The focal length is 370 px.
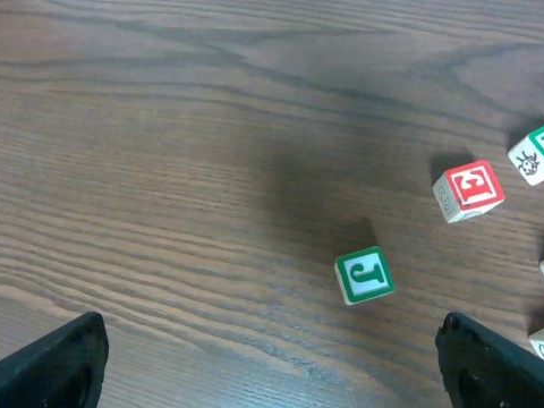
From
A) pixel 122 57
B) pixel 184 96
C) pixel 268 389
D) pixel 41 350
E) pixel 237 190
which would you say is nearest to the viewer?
pixel 41 350

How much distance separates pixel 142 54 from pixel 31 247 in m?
0.200

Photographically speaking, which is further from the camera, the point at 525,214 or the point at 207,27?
the point at 207,27

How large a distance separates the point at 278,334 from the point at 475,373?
19.4 centimetres

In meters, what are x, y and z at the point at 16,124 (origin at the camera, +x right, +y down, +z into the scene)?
(-0.242, -0.076, 0.343)

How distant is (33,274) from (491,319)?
0.344m

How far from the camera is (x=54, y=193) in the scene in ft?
1.032

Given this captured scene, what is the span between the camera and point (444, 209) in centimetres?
26.4

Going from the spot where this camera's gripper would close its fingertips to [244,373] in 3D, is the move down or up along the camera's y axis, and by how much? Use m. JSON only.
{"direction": "down", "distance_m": 0.083}

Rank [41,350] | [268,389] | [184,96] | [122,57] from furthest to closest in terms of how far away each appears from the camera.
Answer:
[122,57] → [184,96] → [268,389] → [41,350]

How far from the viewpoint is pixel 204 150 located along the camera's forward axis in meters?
0.309

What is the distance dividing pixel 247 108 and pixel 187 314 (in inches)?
6.88

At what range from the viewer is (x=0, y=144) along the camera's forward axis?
338mm

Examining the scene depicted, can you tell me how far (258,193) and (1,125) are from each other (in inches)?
10.31

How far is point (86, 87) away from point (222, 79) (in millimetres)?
133

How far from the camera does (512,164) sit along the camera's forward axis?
0.274 m

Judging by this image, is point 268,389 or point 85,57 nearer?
point 268,389

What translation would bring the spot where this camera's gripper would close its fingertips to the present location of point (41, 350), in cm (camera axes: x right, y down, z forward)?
(-4.5, -0.4, -2.2)

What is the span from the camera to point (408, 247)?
0.265 meters

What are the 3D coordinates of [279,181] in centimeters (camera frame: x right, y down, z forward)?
(0.6, -1.7, 29.2)

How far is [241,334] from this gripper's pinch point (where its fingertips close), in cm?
17.7

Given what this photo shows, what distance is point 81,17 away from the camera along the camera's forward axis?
14.73 inches

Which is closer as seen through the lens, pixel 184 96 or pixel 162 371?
pixel 162 371

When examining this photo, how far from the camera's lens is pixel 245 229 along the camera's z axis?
0.932 ft

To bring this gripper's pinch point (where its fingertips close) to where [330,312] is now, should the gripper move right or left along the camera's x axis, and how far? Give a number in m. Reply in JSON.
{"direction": "right", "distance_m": 0.043}

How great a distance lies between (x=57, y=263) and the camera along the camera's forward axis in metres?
0.294

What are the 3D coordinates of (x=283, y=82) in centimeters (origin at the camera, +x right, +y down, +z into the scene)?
(1.0, -10.6, 32.0)
